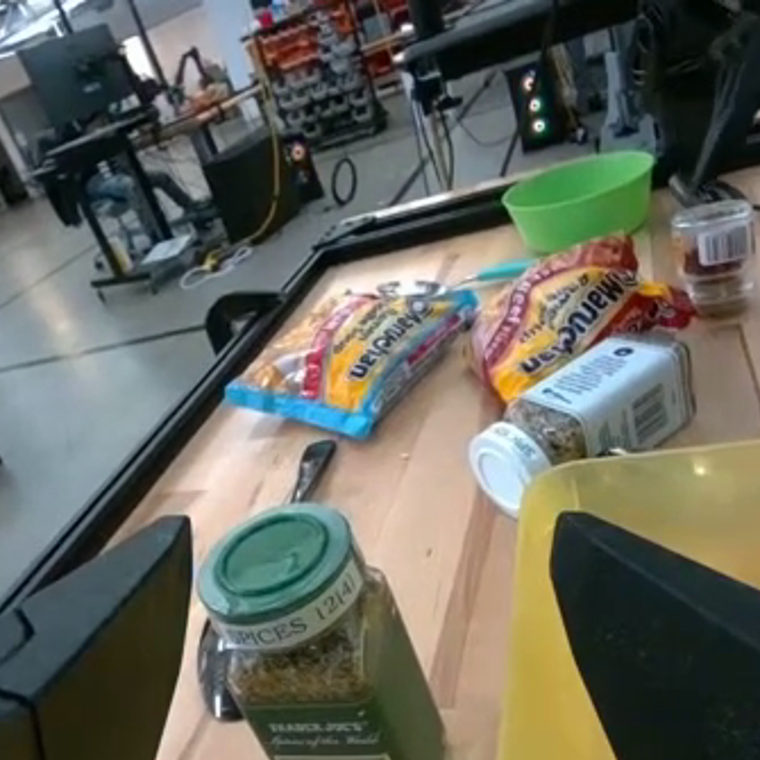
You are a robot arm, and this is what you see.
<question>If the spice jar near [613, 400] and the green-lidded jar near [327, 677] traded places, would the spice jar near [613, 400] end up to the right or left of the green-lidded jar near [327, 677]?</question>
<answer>Left</answer>
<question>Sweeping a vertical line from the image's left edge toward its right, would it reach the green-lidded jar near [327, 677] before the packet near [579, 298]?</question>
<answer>Yes</answer>
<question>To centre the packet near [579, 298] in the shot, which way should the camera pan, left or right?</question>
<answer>Right</answer>
